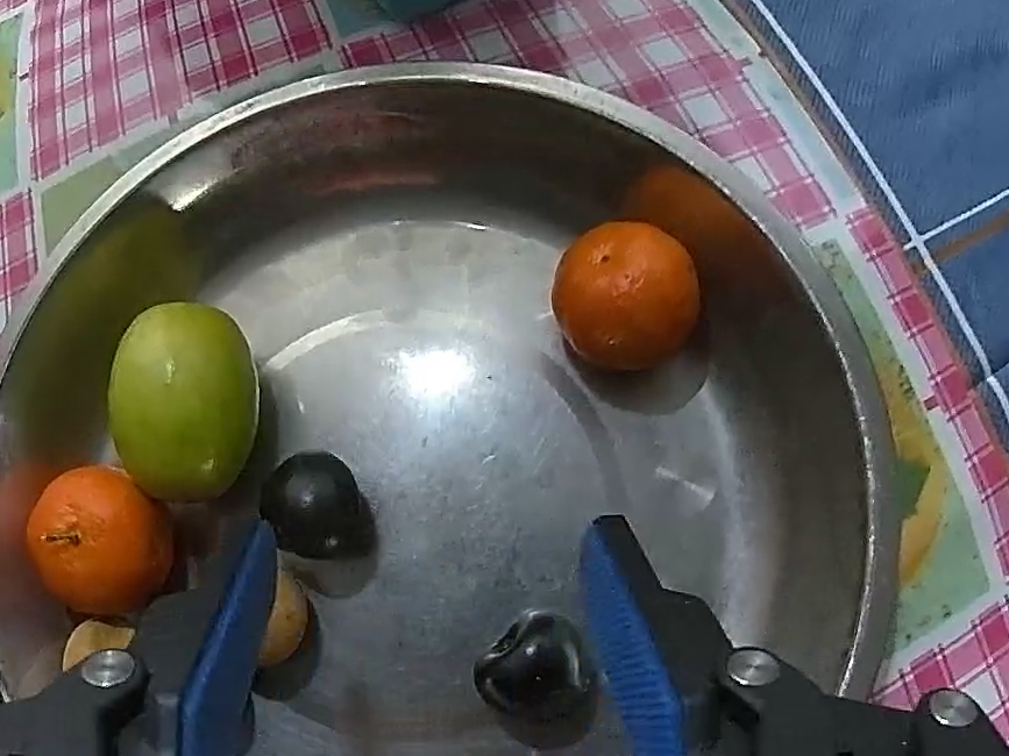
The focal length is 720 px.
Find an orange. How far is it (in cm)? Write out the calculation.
Location: (623, 298)
Edge pixels: (551, 296), (700, 296)
Apparent size = 700 - 551 = 149 px
Actual size ≈ 3.6 cm
Distance from the camera = focal length * actual size / apparent size = 720 * 3.6 / 149 = 17.4 cm
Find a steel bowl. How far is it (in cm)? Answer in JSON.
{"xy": [383, 225], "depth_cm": 20.3}
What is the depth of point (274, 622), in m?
0.154
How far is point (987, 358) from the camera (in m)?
0.167
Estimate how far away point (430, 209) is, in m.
0.201
